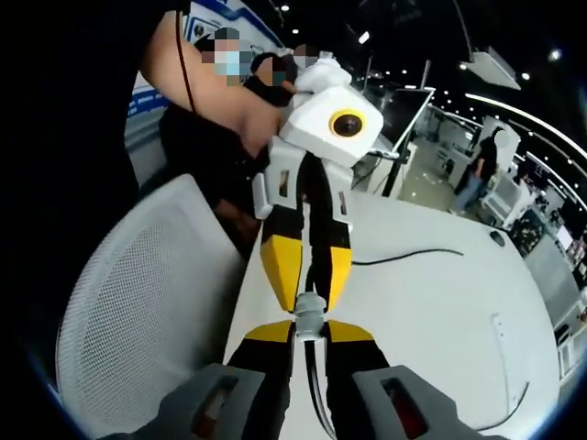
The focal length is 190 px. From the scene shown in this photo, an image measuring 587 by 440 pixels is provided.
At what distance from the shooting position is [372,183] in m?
1.968

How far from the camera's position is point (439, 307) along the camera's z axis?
29.8cm

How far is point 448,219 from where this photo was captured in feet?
1.884

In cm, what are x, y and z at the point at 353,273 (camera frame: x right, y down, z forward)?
(9.5, 8.5, 34.7)

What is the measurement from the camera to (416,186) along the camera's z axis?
8.928 ft

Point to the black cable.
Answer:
(314, 379)

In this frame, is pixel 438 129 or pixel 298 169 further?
pixel 438 129

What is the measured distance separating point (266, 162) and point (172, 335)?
264mm

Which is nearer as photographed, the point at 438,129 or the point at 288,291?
the point at 288,291

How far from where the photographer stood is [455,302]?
30.5cm

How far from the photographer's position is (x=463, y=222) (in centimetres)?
58.5

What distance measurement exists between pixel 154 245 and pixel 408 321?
0.422 meters

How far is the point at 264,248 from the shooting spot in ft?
0.414

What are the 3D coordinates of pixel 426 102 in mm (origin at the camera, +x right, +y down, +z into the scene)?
(339, -347, 369)

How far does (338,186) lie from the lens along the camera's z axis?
168 millimetres

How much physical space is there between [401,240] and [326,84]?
0.424 meters

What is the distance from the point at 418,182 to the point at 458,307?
3.196m

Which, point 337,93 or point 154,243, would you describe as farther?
point 154,243
